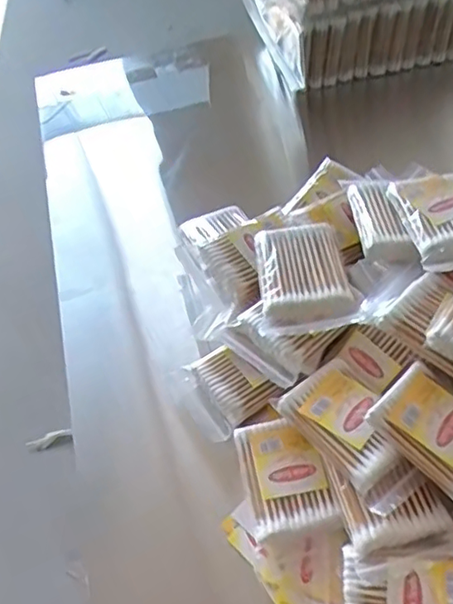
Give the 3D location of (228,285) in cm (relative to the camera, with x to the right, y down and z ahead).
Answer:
(0.1, -1.1, 41.5)

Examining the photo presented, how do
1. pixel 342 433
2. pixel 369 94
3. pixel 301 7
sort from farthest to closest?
pixel 369 94 > pixel 301 7 > pixel 342 433

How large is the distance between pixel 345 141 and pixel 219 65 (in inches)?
7.35

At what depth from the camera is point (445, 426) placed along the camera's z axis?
0.320 meters

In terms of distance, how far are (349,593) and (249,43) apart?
66.9cm

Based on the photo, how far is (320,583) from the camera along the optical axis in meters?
0.327

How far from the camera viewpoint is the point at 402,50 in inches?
23.84

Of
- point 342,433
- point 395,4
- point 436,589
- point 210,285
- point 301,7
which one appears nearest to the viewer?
point 436,589

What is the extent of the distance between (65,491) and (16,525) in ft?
0.304

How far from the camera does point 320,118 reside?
25.41 inches

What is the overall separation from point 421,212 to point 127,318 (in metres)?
0.984

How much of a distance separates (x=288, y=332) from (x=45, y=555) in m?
0.821

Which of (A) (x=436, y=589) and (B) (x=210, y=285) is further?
(B) (x=210, y=285)

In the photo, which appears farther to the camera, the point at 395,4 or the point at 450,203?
the point at 395,4

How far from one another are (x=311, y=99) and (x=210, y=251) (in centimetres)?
28.1

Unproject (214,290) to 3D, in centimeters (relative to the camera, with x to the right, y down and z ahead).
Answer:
(-0.9, -0.8, 42.9)

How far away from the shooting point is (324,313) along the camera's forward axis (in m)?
0.369

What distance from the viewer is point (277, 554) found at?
33.4cm

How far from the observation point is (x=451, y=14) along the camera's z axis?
0.589m

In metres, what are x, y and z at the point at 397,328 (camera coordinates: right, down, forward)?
(0.104, 0.016, 0.354)

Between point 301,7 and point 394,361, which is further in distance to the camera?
point 301,7

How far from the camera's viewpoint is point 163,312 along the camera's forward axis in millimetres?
1345

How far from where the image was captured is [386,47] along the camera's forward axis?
59.9cm
